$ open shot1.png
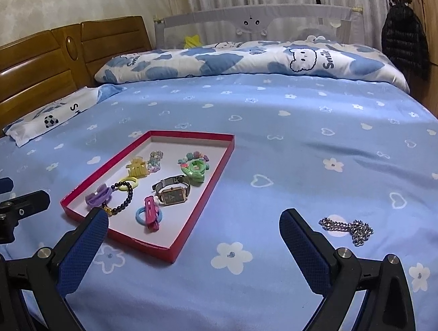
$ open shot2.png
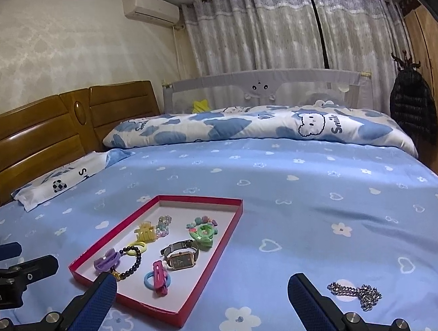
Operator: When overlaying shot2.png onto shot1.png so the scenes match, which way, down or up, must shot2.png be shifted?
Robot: Up
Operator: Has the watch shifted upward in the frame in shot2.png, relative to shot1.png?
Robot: No
